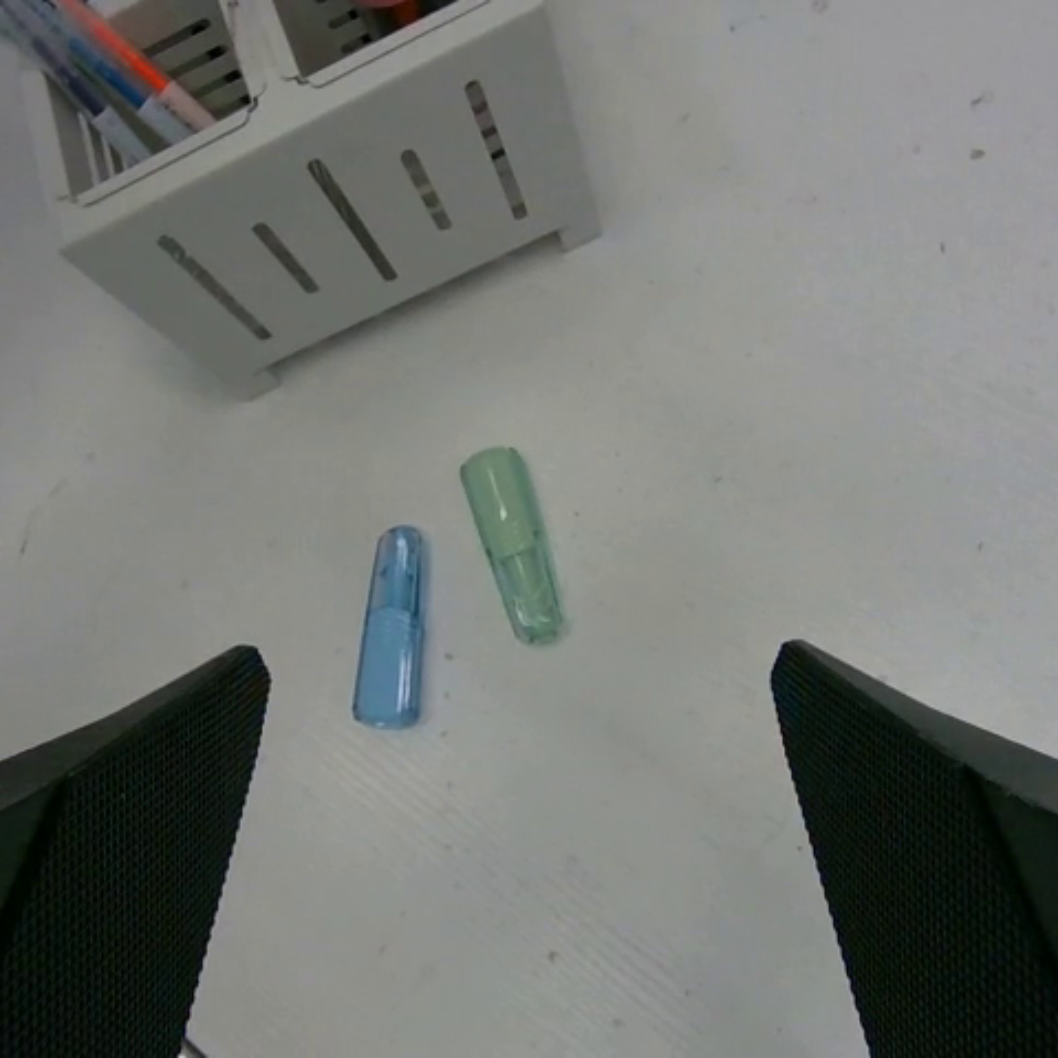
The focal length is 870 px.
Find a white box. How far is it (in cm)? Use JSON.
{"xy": [364, 170], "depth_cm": 31.4}
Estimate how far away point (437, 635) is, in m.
0.366
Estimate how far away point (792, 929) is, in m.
0.309
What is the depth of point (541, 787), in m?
0.341
